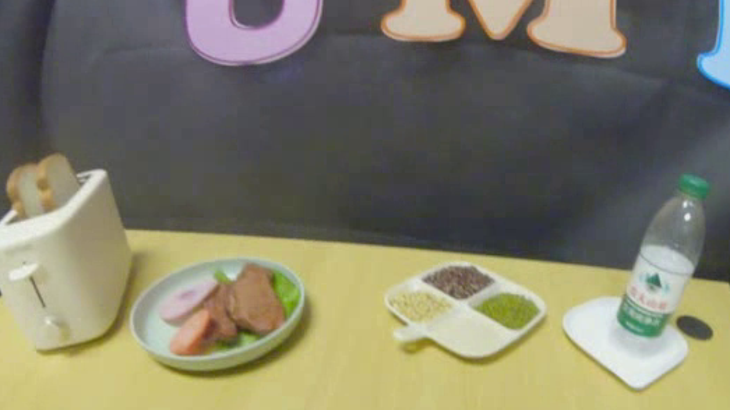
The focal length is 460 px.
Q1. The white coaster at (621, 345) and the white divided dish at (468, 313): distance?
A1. 18.1 cm.

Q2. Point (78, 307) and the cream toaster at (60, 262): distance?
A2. 6.7 cm.

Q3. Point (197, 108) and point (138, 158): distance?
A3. 18.1 cm.

